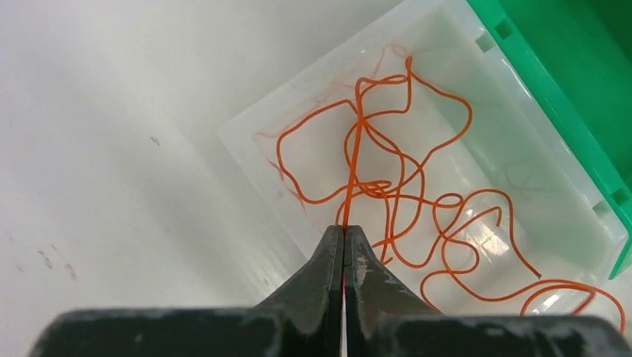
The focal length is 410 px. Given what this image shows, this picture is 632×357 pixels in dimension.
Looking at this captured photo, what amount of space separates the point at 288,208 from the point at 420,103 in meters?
0.102

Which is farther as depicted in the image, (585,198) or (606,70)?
(606,70)

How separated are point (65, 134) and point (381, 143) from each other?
18.5 centimetres

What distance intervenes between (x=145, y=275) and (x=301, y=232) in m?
0.094

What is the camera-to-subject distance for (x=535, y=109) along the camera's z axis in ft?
0.560

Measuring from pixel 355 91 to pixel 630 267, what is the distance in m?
0.208

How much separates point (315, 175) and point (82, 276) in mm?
147

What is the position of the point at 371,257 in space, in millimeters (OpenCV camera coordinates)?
(15, 21, 108)

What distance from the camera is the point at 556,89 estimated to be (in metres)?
0.168

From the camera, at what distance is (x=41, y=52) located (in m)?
0.251

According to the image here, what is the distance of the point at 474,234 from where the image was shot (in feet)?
0.793

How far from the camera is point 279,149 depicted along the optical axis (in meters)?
0.245

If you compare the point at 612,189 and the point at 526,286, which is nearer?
the point at 612,189

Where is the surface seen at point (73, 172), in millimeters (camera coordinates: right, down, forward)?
(-141, -3, 248)

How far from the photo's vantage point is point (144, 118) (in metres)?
0.248

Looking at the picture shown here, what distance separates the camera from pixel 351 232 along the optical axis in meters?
0.133

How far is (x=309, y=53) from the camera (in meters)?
0.248

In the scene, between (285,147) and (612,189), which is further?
(285,147)

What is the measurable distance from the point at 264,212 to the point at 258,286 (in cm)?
4.4

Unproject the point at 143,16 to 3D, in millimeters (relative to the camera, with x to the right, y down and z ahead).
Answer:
(-101, -96, 250)

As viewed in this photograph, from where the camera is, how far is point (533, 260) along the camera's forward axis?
0.790 ft
